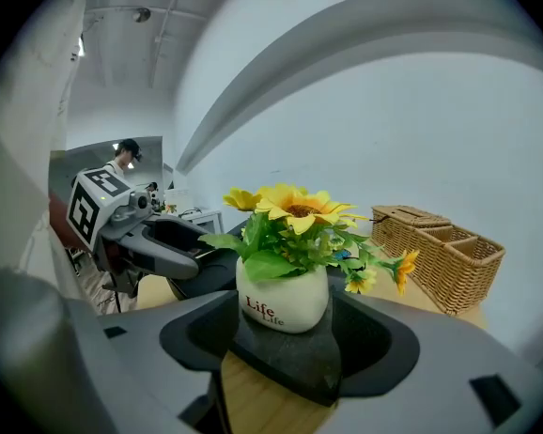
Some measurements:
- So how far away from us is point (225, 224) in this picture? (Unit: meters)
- 1.30 meters
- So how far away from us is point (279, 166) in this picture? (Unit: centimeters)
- 65 centimeters
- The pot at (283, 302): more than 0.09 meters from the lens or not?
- yes
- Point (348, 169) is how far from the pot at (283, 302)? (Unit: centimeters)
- 45 centimeters
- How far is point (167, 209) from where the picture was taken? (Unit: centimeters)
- 119 centimeters
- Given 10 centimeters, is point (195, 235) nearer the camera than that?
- no
